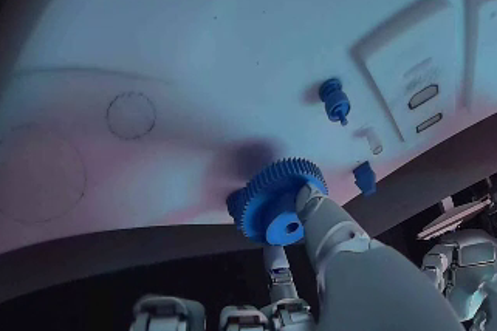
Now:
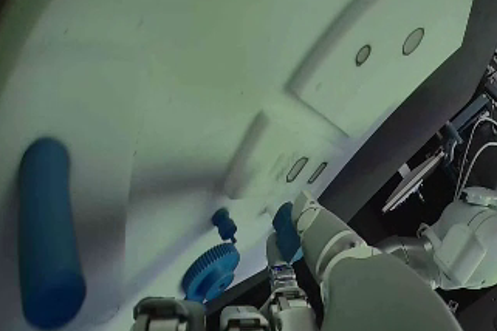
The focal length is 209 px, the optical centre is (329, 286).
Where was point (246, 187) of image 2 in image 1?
[385, 69]
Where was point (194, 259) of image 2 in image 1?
[272, 135]
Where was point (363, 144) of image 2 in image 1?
[463, 130]
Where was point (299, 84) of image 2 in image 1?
out of view
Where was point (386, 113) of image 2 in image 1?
[495, 108]
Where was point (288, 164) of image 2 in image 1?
[424, 83]
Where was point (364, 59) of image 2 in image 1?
out of view
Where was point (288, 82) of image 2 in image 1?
out of view
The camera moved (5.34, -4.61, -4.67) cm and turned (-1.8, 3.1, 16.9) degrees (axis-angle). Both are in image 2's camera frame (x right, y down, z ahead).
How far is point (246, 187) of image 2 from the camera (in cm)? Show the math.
In image 1: (385, 69)
Lens distortion: too large to triangulate
Depth ~ 13.2 cm
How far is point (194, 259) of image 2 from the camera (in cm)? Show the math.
In image 1: (272, 135)
Lens distortion: too large to triangulate
Depth ~ 15.8 cm
